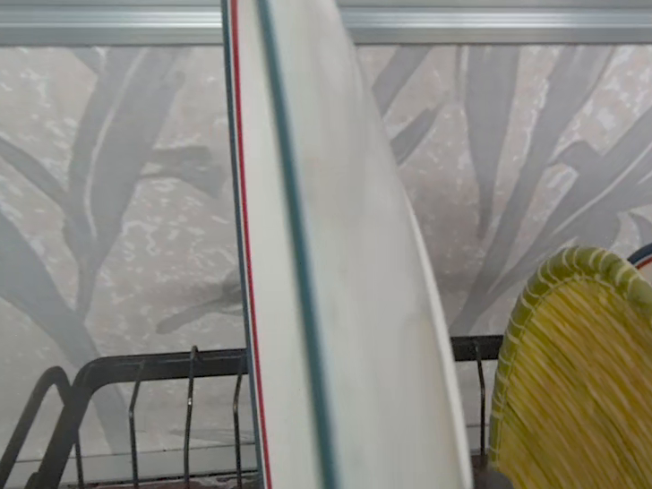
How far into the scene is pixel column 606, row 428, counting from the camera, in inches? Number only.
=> 8.5
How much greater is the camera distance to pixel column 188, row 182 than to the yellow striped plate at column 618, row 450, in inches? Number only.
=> 8.0
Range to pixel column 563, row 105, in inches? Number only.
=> 14.1
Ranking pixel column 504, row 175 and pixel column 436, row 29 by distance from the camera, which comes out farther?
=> pixel column 504, row 175
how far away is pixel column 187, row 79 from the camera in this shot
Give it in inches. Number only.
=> 14.2
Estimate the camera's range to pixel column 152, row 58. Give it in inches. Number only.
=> 14.0
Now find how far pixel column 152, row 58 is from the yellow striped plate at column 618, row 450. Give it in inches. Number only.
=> 11.7
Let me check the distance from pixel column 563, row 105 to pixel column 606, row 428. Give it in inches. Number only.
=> 8.2
